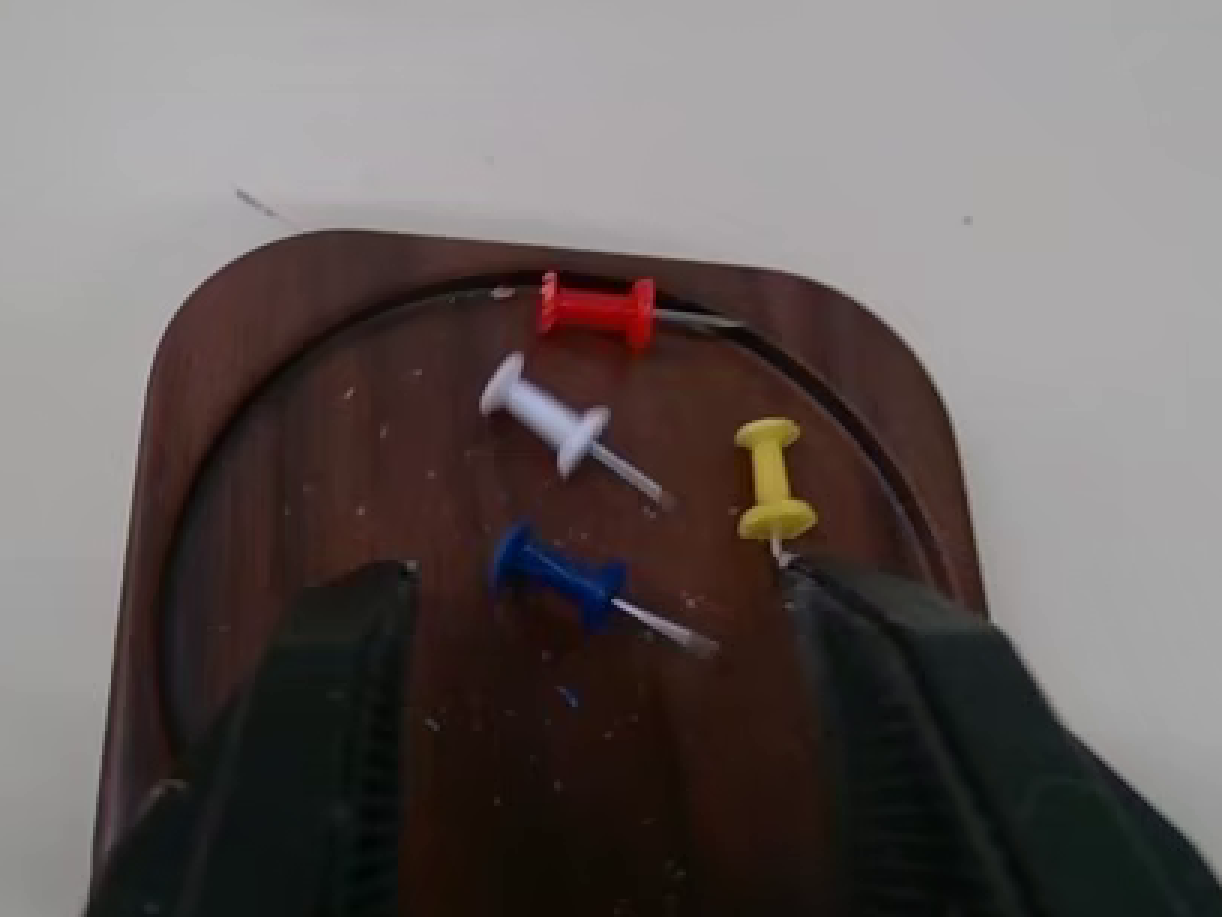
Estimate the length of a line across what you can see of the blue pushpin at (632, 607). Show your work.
True span ~ 2.6 cm
Endpoints: (495, 551), (711, 639)
Span in pixels = sqrt((711 - 495)**2 + (639 - 551)**2) = 233 px
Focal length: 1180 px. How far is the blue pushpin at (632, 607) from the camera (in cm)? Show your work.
Depth = focal length * true span / span in pixels = 1180 * 2.6 / 233 = 13.2 cm
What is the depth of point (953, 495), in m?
0.142
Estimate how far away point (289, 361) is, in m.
0.132
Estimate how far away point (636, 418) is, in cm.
13.8
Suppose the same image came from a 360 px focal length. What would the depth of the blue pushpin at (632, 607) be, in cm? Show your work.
Depth = focal length * true span / span in pixels = 360 * 2.6 / 233 = 4.0 cm
